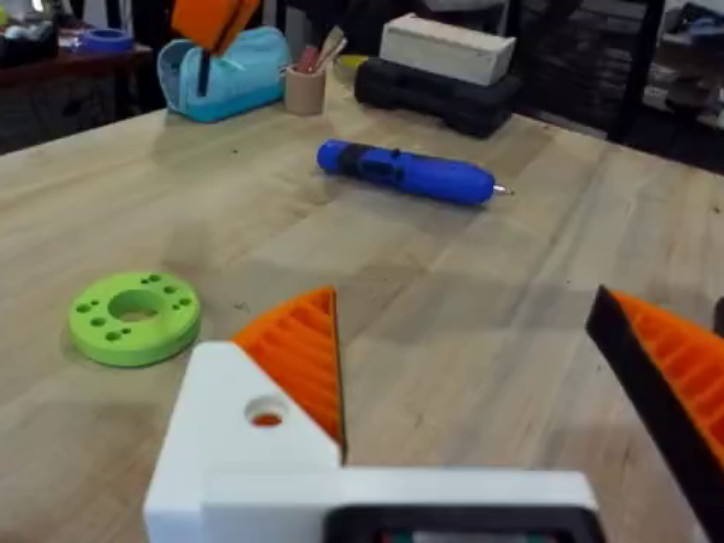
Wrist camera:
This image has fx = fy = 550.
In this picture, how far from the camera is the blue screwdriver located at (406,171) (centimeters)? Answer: Approximately 61.7 cm.
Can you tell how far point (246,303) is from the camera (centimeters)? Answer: 43.3 cm or so.
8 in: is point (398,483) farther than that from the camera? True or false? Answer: False.
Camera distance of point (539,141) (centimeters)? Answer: About 85.9 cm from the camera.
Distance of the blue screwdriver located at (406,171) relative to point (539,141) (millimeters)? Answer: 340 mm or so.
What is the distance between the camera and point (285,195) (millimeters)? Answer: I'd estimate 598 mm.
